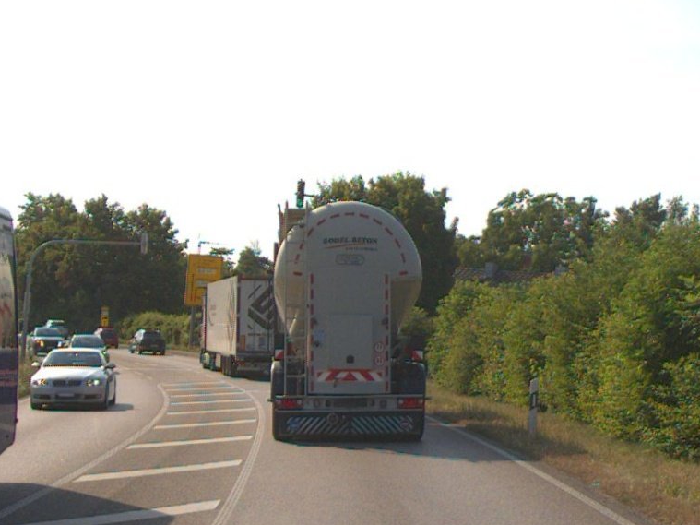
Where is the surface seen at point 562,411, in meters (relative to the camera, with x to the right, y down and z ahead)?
(4.45, 2.99, 30.95)

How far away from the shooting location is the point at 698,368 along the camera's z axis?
2003 cm

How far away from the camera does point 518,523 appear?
1300 centimetres

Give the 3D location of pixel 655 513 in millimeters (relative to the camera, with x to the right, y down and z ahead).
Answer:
(2838, 2222, 13631)

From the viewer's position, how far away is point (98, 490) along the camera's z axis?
16164 mm

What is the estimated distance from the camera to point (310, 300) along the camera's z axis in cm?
2398

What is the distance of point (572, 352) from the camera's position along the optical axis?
98.2 feet

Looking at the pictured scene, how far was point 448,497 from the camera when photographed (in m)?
15.2

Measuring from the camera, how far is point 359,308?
78.6 ft

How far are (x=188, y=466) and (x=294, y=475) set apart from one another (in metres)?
1.93

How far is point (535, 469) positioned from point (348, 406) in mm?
5599

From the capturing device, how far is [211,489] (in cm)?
1618

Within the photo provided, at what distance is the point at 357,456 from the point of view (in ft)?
69.0

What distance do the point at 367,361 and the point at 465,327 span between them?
23803 millimetres

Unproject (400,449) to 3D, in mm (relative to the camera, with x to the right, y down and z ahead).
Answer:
(763, 2682, 22245)

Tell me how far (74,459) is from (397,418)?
227 inches

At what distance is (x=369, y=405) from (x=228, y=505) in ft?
30.9

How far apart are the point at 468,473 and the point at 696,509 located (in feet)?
15.8
